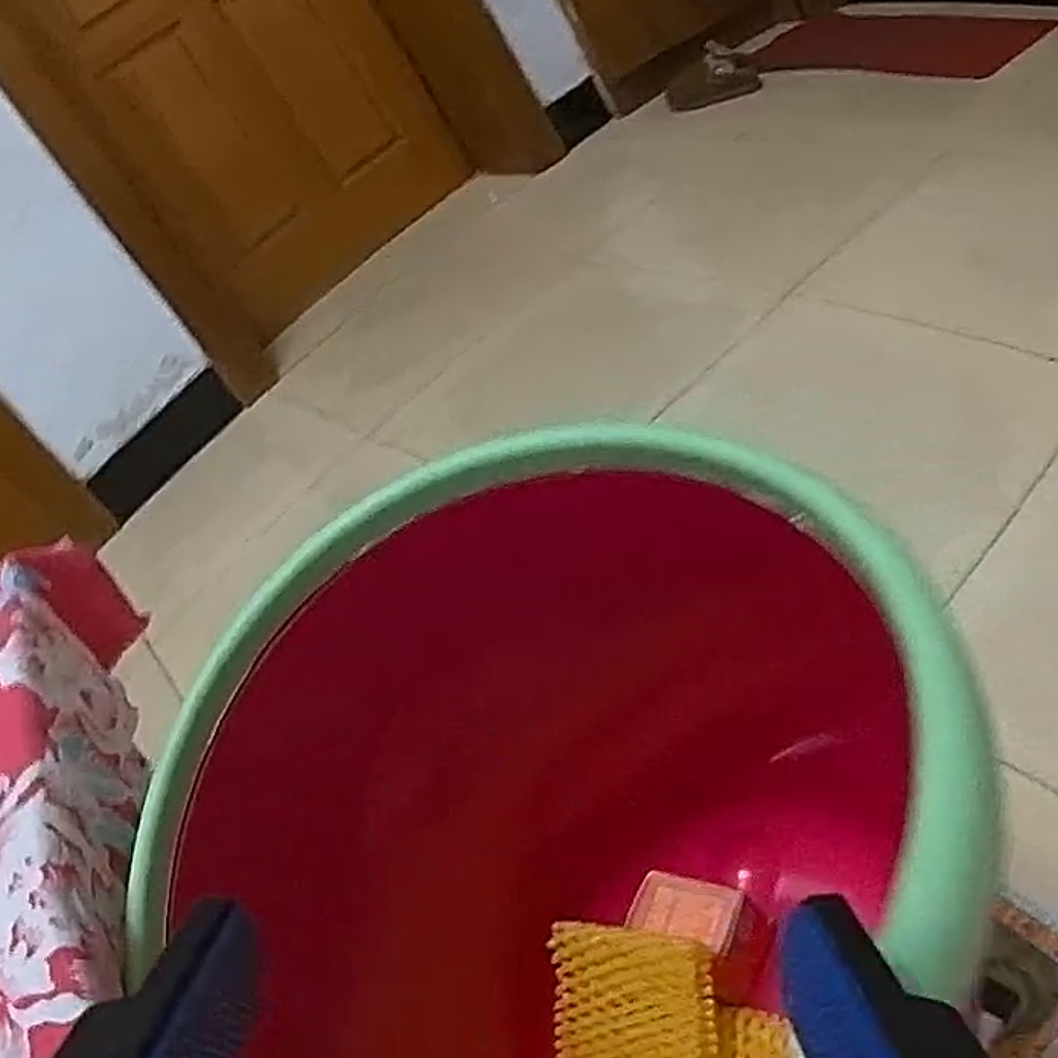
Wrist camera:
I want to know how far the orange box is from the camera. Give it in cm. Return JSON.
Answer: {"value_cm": 38.2}
